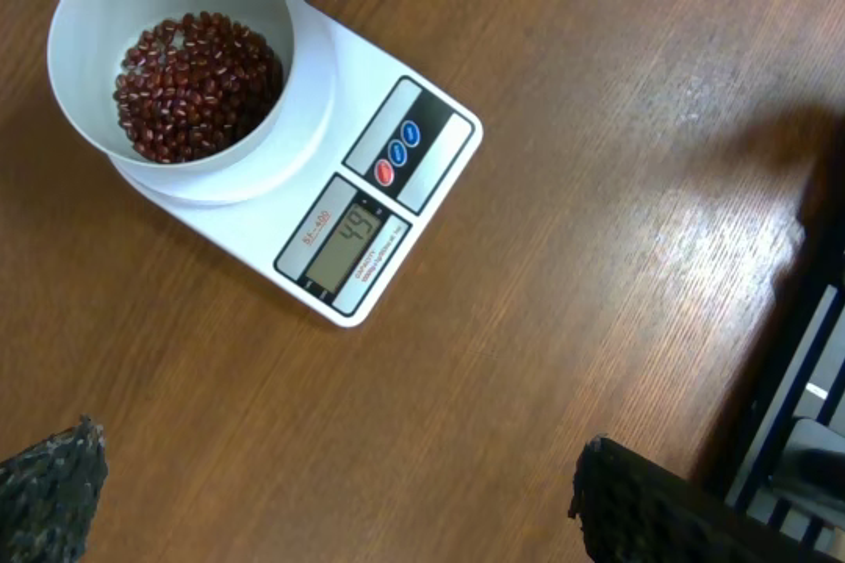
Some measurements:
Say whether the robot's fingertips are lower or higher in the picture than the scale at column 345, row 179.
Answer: Lower.
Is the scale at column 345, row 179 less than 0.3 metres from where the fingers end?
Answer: Yes.
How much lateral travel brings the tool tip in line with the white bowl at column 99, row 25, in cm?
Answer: Left: 13.0 centimetres.
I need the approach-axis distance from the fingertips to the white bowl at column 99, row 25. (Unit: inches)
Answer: About 8.8 inches.
